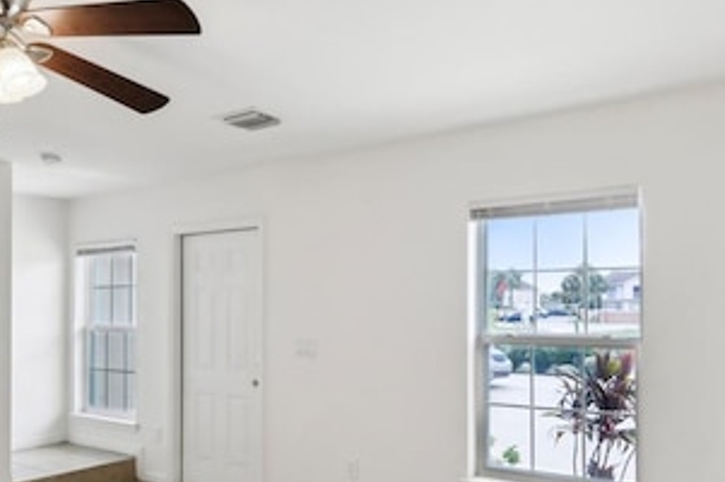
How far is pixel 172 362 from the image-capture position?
5084mm

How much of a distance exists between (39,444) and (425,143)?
4.33 m

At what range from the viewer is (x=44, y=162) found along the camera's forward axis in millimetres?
4563

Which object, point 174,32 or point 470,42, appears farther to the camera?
point 470,42

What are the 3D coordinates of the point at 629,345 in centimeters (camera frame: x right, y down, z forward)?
(128, 52, 322)

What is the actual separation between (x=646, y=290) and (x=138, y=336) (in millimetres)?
3928

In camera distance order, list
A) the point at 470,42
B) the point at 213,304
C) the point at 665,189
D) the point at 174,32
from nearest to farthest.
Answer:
the point at 174,32, the point at 470,42, the point at 665,189, the point at 213,304

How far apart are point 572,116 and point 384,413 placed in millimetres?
1951

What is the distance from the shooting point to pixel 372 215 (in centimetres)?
413

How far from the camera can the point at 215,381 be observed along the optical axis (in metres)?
4.92

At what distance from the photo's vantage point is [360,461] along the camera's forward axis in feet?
13.2

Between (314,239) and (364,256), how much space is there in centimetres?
43

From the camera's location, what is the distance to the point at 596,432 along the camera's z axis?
3.32 m

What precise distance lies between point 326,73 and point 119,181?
2881mm

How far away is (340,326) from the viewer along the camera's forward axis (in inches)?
166

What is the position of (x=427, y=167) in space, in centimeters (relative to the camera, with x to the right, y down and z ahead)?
(36, -40, 394)

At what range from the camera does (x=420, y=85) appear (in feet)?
10.2

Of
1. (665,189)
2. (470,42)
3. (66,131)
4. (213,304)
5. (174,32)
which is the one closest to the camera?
(174,32)

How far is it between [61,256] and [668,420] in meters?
5.13

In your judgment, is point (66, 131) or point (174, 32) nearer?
point (174, 32)

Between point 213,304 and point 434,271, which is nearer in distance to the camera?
point 434,271

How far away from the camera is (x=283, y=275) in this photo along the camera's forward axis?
4.52 m

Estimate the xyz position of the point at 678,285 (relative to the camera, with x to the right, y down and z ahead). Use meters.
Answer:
(1.44, 0.22, 3.11)
